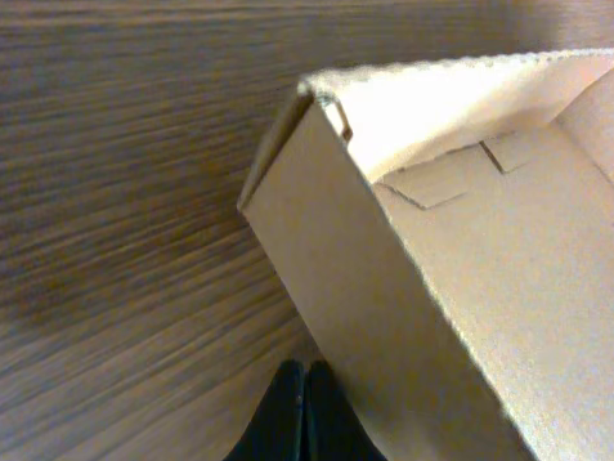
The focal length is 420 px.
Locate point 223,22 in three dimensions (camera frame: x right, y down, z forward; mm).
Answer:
(-22, -54, 108)

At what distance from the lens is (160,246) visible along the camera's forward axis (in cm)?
10.7

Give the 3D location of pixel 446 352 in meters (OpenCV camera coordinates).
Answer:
(0.023, 0.020, 0.069)

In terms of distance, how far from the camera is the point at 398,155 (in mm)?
122

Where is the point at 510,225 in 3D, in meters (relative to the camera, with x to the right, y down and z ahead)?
(0.072, -0.002, 0.147)

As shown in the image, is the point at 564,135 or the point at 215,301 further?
the point at 564,135

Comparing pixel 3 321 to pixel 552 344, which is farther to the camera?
pixel 552 344

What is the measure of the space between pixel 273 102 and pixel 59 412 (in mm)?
96

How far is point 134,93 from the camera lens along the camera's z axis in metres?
0.10

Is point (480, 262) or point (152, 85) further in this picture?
point (480, 262)

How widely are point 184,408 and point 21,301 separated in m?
0.05

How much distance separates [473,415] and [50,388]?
0.09 metres

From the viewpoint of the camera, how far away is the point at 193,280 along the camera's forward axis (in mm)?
115

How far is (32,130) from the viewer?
0.09m

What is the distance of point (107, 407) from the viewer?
0.10 meters

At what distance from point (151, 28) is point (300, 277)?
0.07m

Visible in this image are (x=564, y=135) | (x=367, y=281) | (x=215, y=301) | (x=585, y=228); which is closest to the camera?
(x=367, y=281)

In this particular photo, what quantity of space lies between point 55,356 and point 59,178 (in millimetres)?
40

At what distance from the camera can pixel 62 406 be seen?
0.10 m

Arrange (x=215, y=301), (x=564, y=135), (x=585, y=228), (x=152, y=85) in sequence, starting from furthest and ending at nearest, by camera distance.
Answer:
1. (x=564, y=135)
2. (x=585, y=228)
3. (x=215, y=301)
4. (x=152, y=85)

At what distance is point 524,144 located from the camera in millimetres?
180

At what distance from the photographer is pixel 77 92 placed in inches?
3.52
